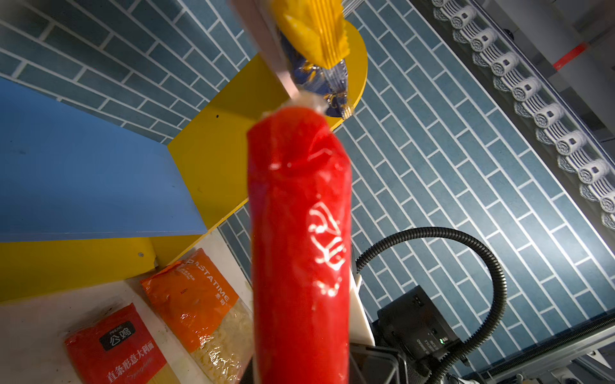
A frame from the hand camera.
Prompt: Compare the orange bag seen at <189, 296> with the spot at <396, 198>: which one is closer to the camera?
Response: orange bag seen at <189, 296>

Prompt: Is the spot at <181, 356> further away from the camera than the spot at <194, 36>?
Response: No

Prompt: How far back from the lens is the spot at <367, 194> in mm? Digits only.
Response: 642

